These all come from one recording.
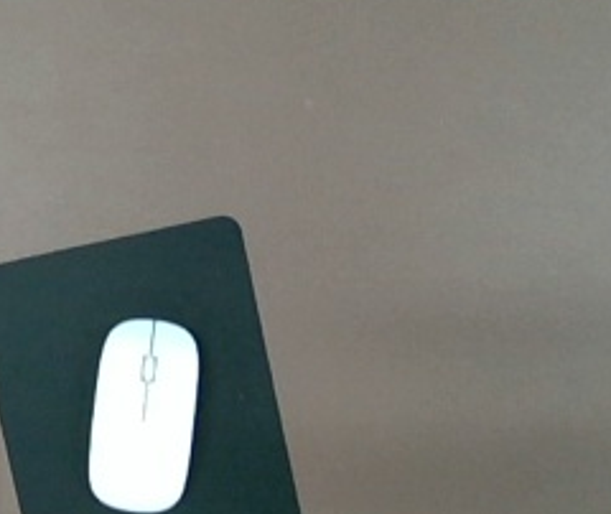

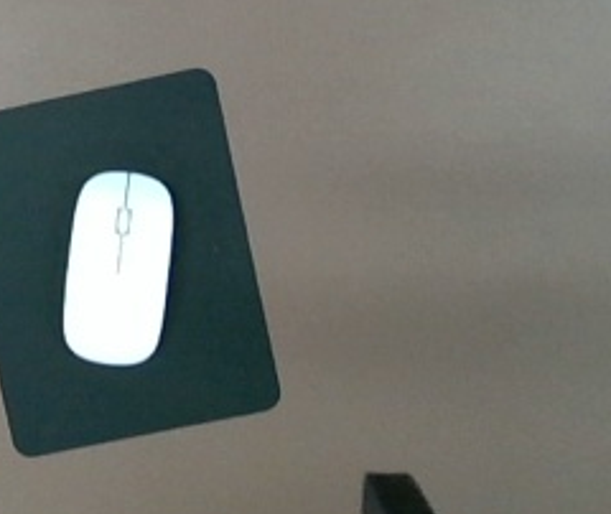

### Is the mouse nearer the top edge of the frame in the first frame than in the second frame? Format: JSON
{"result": "no"}

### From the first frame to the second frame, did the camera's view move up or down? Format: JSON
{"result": "down"}

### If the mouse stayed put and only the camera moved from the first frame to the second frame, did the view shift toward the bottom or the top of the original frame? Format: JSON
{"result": "the bottom"}

